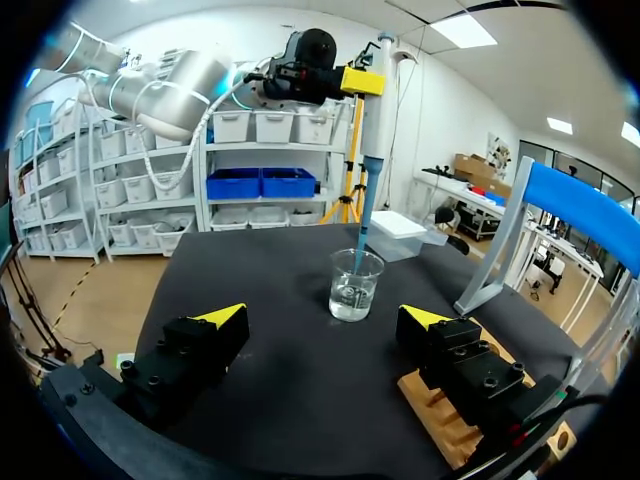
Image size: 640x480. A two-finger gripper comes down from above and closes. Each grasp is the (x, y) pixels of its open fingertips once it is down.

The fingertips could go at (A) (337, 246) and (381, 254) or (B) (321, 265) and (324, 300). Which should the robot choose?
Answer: A

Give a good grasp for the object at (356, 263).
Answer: [[347, 246], [372, 251]]

